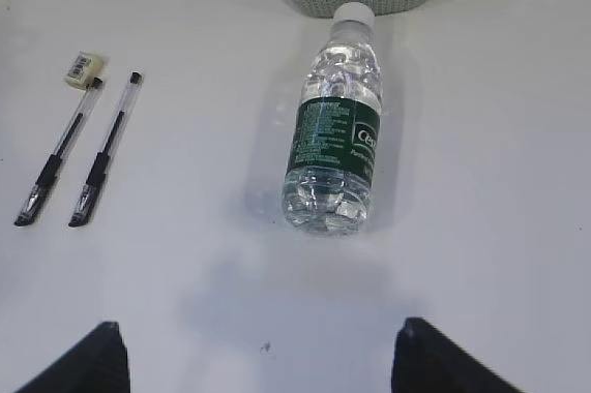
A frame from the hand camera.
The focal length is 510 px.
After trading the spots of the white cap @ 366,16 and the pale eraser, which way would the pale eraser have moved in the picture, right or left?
right
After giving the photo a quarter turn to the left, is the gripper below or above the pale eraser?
above
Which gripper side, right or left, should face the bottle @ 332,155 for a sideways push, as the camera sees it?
right
